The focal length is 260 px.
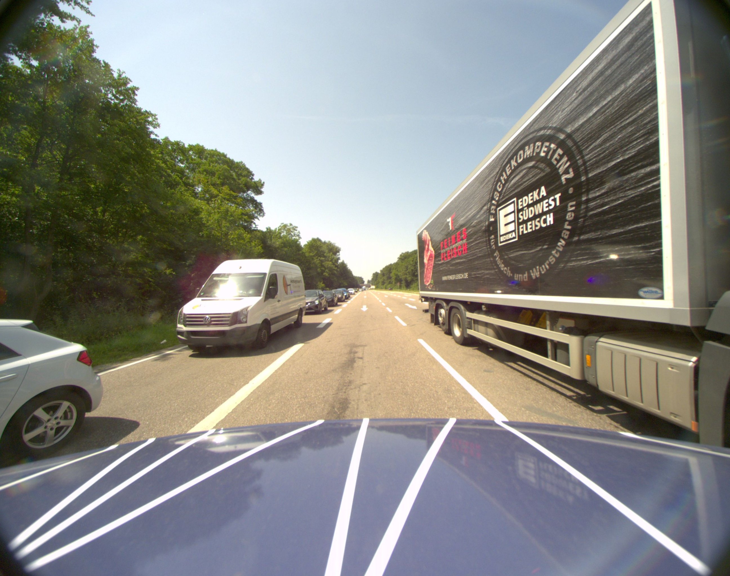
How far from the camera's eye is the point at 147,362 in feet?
21.0

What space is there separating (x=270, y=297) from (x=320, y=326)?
176 inches

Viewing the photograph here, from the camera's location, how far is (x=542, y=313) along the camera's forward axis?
333 cm

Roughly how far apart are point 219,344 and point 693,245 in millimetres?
7198

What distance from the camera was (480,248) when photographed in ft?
15.8

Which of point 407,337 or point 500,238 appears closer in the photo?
point 500,238

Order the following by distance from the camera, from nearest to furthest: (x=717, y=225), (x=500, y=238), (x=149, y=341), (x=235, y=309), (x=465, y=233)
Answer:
(x=717, y=225) < (x=500, y=238) < (x=465, y=233) < (x=235, y=309) < (x=149, y=341)

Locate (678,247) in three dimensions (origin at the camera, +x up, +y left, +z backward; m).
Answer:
(0.31, -2.20, -1.80)

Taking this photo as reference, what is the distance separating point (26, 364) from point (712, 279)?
19.1 feet

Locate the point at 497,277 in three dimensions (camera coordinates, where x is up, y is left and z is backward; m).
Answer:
(0.22, -2.10, -4.11)

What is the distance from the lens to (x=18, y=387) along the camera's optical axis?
7.61ft

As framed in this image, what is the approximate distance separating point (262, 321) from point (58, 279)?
39.3ft

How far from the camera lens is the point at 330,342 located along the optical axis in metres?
8.06

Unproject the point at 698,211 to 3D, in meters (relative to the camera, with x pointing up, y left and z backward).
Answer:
(0.55, -2.30, -1.77)

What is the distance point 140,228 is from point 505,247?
69.6 feet

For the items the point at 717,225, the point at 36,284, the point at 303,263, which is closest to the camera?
the point at 717,225

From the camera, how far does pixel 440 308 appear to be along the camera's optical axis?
25.0 ft

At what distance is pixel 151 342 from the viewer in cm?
772

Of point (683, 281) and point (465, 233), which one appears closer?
point (683, 281)

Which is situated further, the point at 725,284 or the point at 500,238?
the point at 500,238

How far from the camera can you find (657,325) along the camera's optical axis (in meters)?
1.98

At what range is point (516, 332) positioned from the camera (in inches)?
189

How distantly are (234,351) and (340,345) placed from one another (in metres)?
2.92
